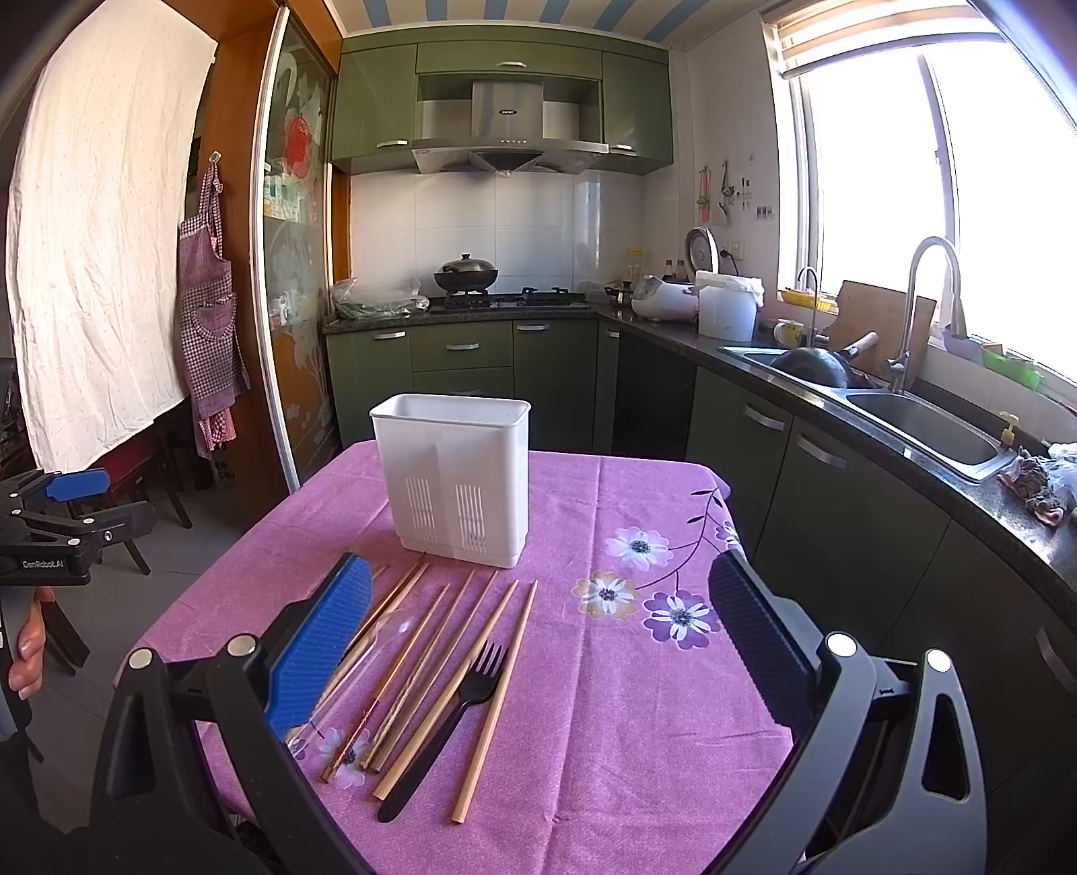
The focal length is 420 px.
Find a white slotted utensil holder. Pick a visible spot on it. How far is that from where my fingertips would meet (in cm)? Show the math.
Where the fingertips would meet: at (538, 558), depth ≈ 12.9 cm
White slotted utensil holder: at (454, 471), depth ≈ 36.5 cm
Forward = object depth − fingertip depth = 36.5 − 12.9 = 23.6 cm
Right of the fingertips ≈ -7.3 cm
Down from the fingertips ≈ -1.3 cm
Total distance = √(forward² + right² + down²) = √(23.6² + (-7.3)² + (-1.3)²) = 24.7 cm
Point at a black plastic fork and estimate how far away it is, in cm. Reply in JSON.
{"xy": [447, 726], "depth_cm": 24.0}
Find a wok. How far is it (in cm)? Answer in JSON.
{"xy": [465, 274], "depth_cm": 184.2}
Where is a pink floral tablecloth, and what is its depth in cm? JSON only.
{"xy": [606, 706], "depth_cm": 25.9}
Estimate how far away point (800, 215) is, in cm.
122.0
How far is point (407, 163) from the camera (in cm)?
176.7
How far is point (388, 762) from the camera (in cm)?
20.8
